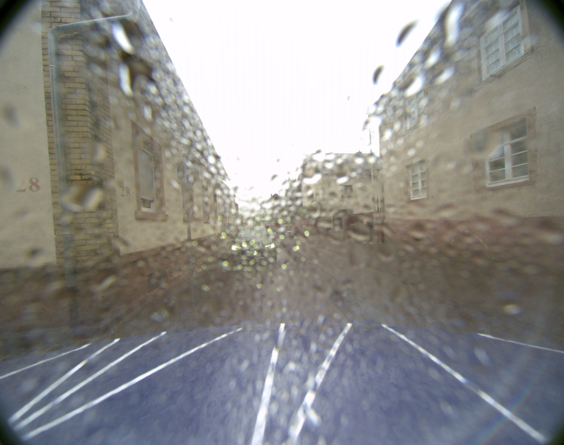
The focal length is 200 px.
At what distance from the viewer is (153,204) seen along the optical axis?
16.9 ft

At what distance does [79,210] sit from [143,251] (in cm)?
169

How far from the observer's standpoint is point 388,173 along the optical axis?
9.65 meters

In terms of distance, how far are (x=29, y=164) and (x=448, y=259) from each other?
1004 cm

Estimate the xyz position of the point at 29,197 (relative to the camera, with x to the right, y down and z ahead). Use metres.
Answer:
(-3.57, -0.38, 2.79)

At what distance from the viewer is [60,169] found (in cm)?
280

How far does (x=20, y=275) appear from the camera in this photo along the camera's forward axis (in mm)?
2766

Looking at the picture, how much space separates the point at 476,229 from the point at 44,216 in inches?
372

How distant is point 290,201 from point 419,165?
69.7 feet

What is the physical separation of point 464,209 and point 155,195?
354 inches

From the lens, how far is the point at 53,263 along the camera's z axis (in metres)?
2.80

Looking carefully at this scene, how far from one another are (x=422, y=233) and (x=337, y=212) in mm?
13580

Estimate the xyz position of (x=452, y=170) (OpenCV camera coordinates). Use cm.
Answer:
(548, -174, 642)

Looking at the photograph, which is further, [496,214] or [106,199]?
[496,214]

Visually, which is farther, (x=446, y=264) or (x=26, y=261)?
(x=446, y=264)

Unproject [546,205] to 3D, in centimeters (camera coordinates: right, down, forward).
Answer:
(580, -41, 437)

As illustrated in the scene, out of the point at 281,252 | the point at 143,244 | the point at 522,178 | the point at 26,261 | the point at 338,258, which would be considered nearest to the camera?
the point at 26,261

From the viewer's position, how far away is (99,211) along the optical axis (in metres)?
3.14

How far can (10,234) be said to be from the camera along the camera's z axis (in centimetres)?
275

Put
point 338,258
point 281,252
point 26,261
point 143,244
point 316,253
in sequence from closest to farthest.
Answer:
point 26,261, point 143,244, point 338,258, point 316,253, point 281,252

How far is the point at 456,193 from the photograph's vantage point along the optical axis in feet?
20.8

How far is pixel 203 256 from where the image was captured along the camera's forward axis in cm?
910

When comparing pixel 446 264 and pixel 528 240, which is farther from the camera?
pixel 446 264
